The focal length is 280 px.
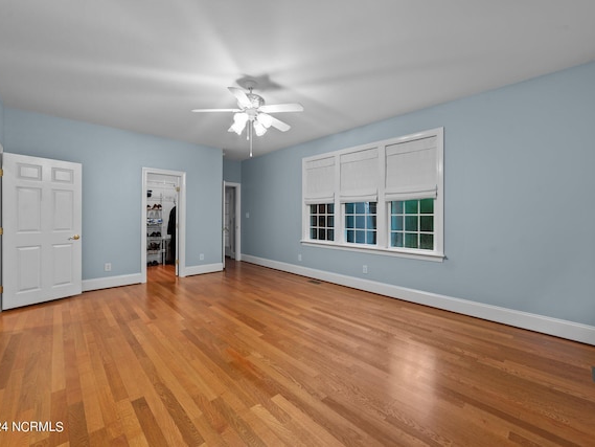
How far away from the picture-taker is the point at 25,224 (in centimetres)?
391

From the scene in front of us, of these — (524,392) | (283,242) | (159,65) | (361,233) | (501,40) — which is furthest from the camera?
(283,242)

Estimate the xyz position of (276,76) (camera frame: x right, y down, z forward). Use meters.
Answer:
(-0.23, -1.61, 3.05)

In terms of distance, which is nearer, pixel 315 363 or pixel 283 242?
pixel 315 363

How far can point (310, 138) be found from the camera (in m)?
5.52

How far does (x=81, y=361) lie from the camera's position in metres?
2.42

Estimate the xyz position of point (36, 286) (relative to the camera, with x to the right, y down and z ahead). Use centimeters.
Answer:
(-367, 88, 398)

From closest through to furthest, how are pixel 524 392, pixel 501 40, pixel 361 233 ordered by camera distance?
pixel 524 392
pixel 501 40
pixel 361 233

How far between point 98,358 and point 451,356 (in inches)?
124

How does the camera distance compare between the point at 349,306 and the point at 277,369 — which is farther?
the point at 349,306

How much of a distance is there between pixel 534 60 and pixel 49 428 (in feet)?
15.9

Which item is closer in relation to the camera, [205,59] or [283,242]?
[205,59]

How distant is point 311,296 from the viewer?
4.31 metres

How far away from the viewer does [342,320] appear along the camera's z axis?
3.32m

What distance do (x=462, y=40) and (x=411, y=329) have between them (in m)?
2.88

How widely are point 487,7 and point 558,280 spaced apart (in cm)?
270

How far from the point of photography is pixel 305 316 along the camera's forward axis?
346 centimetres

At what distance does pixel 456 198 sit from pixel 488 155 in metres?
0.62

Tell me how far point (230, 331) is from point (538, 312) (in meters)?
3.37

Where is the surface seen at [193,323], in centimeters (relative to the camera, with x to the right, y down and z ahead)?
(-120, 117, 325)

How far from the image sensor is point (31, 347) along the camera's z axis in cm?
270

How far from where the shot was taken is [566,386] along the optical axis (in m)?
2.03

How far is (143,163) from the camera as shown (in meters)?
5.24
